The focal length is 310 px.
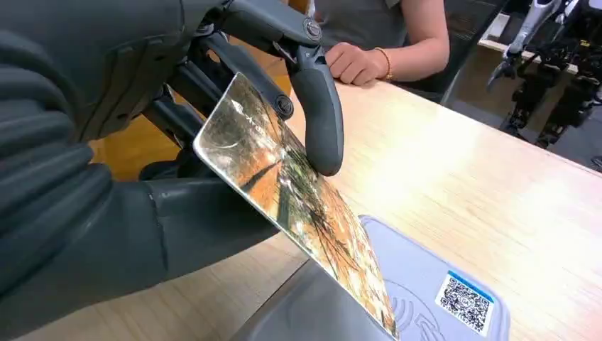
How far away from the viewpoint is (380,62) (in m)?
0.50

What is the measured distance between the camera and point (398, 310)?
0.12m

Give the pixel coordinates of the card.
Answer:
(298,199)

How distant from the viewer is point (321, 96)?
0.14 meters

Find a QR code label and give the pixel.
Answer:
[464, 302]

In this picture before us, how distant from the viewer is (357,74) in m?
0.46

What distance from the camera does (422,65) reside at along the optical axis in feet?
1.94
